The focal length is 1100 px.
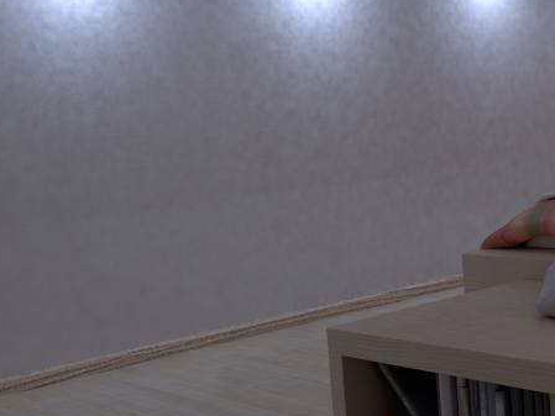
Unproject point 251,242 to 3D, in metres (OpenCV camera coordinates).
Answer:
(-0.09, 0.12, 3.85)

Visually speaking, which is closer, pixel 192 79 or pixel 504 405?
pixel 504 405

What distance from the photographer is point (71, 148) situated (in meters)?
3.44

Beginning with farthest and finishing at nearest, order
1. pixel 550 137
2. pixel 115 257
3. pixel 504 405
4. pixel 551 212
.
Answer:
pixel 550 137 → pixel 115 257 → pixel 551 212 → pixel 504 405

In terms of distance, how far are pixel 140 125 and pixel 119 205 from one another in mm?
268

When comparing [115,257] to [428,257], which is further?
[428,257]

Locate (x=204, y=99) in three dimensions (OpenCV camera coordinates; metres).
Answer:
(-0.24, -0.37, 3.73)

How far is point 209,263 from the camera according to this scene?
3753 mm

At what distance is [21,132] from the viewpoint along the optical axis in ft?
11.0

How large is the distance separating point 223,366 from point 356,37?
141 cm

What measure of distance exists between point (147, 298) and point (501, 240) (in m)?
1.27

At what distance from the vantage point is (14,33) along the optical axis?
332cm

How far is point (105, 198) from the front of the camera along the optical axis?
11.5 ft

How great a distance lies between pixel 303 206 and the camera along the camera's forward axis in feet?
13.1

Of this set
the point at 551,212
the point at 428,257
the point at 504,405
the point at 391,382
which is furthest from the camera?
the point at 428,257

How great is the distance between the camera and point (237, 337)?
380 centimetres

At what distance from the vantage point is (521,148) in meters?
4.70

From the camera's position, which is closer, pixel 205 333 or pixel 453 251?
pixel 205 333

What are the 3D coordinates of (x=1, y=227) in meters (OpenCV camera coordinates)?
(-0.81, 0.06, 3.32)

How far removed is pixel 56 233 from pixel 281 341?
83cm

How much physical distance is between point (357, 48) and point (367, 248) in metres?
0.76

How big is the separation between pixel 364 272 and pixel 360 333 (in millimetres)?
1941

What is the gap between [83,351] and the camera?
11.4 feet
